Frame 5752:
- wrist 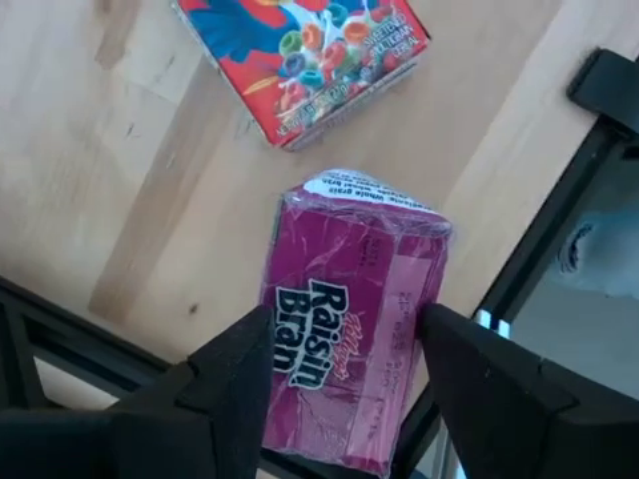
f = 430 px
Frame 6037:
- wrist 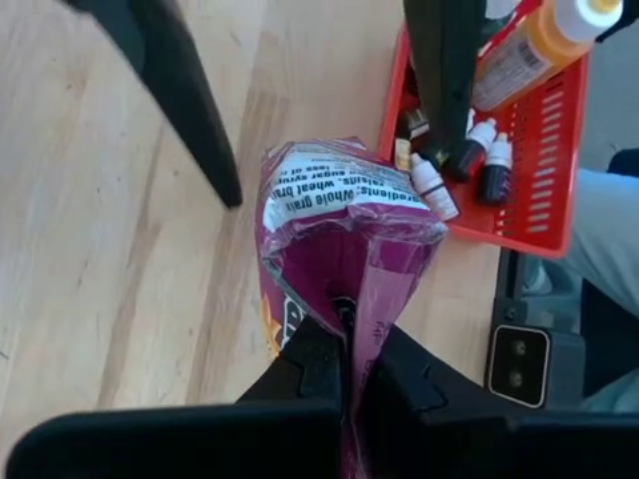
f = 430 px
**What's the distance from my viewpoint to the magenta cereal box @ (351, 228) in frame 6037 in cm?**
8.4 centimetres.

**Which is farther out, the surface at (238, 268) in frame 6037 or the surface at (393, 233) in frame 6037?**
The surface at (238, 268) in frame 6037.

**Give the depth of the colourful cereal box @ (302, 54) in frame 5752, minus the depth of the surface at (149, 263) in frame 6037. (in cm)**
-7.8 centimetres.

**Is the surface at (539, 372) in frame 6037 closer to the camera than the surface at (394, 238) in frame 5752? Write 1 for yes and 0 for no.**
0

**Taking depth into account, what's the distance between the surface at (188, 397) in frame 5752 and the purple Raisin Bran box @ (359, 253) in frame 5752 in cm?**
5.2 centimetres.

